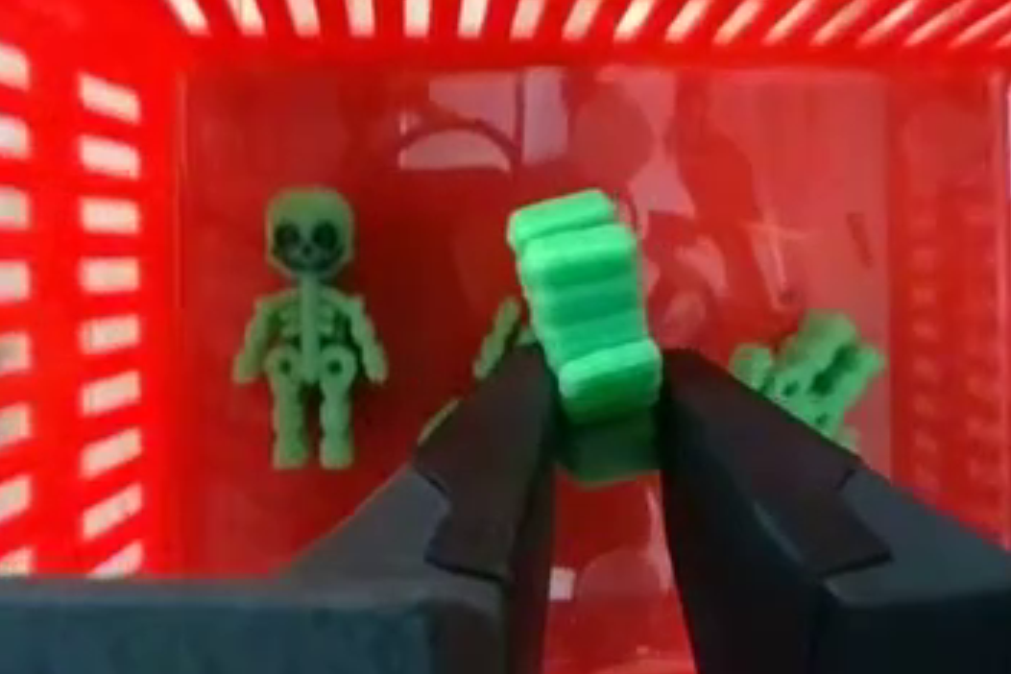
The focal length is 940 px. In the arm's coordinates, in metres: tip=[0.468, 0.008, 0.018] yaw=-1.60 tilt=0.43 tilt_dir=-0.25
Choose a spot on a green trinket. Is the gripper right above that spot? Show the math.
Green trinket: at (580, 309)
Spot straight below the gripper: (613, 397)
Error right in the picture ~ -0.007 m
Error up in the picture ~ 0.010 m
Picture right, in the arm's axes = (cos(yaw), sin(yaw)) = (cos(-1.60), sin(-1.60)) = (-0.029, -1.000)
Picture up, in the arm's axes = (-sin(yaw), cos(yaw)) = (1.000, -0.029)
Move = error right * picture right + error up * picture up = -0.007 * (-0.029, -1.000) + 0.010 * (1.000, -0.029) = (0.010, 0.007) m
Goal = tip + move = (0.468, 0.008) + (0.010, 0.007) = (0.478, 0.015) m
Length of the move = sqrt(0.010**2 + 0.007**2) = 0.012 m
Lined up (within 0.02 m)? 0.012 < 0.02, so yes
